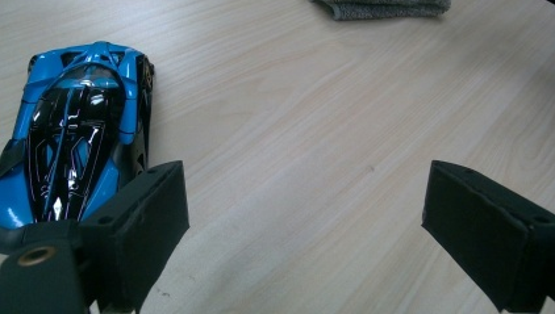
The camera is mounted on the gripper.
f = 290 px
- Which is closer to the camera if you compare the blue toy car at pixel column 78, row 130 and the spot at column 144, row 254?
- The spot at column 144, row 254.
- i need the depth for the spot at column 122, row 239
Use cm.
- Depth: 6.1 cm.
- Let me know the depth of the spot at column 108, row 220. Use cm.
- Depth: 6.3 cm.
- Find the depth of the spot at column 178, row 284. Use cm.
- That's 14.9 cm.
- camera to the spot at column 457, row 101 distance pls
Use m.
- 0.252 m, roughly.
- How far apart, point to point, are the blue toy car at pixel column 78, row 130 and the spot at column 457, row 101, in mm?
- Estimated: 286 mm.
